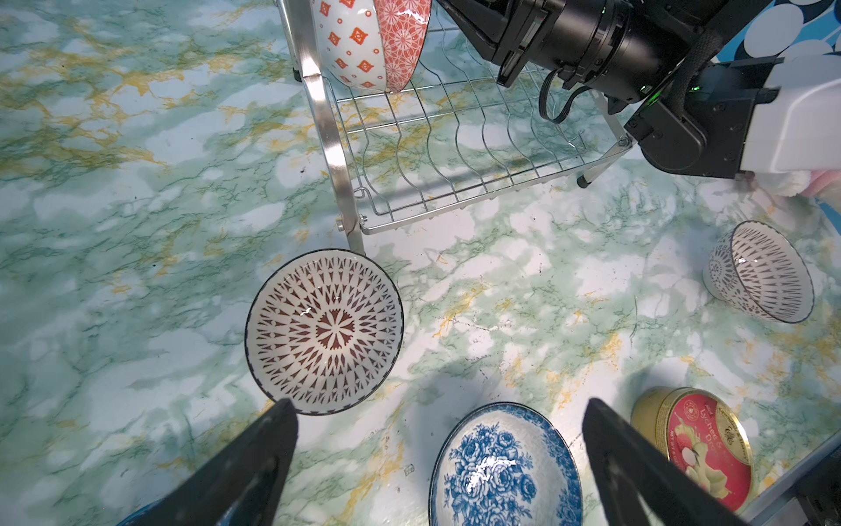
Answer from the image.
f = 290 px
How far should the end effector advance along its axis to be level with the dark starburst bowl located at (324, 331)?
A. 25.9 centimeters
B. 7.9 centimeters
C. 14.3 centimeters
C
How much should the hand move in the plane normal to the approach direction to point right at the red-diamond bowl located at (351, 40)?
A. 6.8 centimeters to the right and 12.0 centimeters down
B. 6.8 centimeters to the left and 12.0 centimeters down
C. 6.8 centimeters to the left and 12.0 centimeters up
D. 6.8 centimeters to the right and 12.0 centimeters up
C
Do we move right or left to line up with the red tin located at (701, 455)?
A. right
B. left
A
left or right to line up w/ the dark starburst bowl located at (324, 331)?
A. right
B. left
B
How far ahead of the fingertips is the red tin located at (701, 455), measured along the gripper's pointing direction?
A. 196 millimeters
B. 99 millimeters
B
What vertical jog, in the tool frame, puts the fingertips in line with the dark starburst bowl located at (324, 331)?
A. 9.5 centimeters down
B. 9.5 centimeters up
A
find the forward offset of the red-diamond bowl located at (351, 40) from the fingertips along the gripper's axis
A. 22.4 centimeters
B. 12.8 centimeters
A
